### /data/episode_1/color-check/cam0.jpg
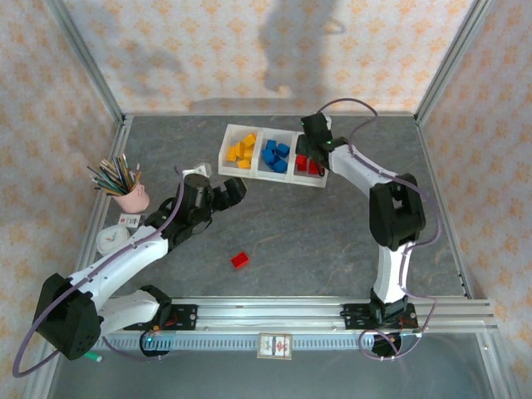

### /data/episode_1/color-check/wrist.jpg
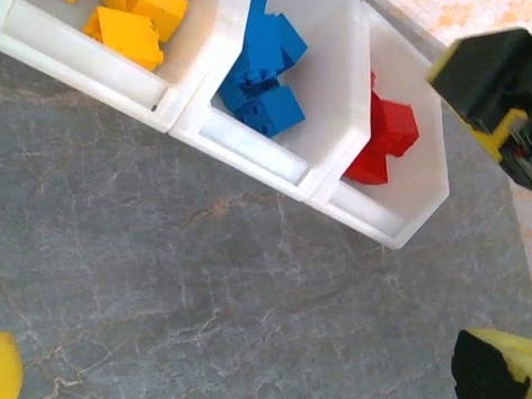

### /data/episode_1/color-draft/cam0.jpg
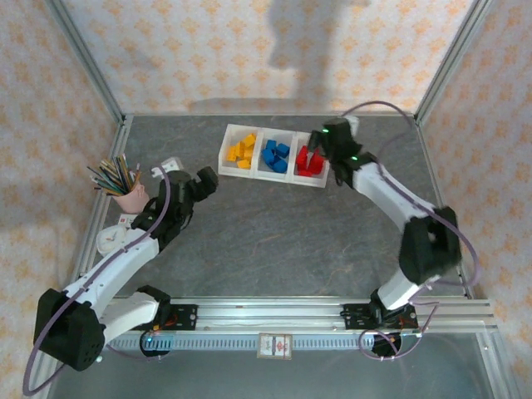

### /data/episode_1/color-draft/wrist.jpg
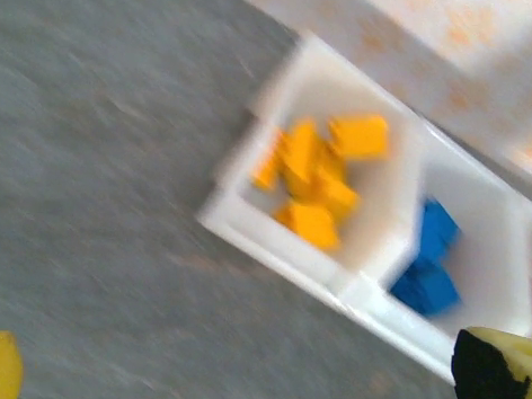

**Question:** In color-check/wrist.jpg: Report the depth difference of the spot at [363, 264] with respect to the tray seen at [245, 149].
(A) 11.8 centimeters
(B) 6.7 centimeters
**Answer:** (A) 11.8 centimeters

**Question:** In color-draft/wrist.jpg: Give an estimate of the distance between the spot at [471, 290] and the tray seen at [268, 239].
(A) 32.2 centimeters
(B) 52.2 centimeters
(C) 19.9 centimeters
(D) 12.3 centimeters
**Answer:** (C) 19.9 centimeters

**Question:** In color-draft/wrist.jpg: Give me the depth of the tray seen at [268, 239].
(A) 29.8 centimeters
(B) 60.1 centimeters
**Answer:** (A) 29.8 centimeters

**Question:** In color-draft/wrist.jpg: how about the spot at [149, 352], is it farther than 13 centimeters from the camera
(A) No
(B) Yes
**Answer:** (B) Yes

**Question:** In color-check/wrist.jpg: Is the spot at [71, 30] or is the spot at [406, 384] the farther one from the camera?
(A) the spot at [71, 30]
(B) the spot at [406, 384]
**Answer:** (B) the spot at [406, 384]

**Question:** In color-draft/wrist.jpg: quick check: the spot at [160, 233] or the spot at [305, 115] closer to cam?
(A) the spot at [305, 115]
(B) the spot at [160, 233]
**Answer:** (B) the spot at [160, 233]

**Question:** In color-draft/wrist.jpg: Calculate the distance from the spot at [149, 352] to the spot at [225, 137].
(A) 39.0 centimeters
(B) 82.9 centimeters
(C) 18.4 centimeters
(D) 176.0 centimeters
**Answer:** (C) 18.4 centimeters

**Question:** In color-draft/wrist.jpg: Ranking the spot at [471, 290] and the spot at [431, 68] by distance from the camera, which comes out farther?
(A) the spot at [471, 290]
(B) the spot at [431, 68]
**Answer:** (B) the spot at [431, 68]

